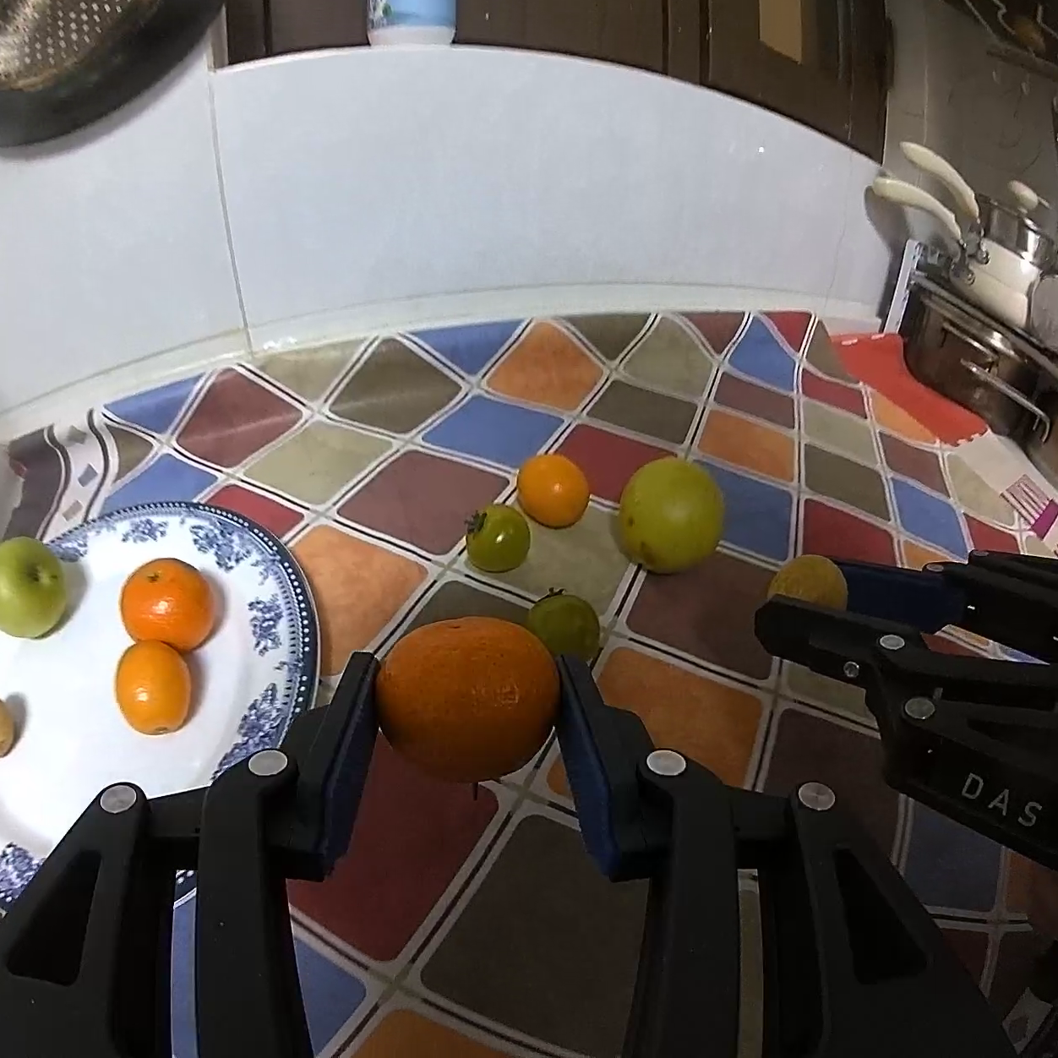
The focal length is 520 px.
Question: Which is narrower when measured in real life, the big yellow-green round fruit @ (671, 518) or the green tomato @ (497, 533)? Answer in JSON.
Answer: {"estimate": "green tomato"}

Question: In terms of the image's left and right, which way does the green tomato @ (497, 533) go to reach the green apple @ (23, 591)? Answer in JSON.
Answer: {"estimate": "left"}

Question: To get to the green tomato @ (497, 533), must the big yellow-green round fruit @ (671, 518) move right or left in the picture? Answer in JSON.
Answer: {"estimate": "left"}

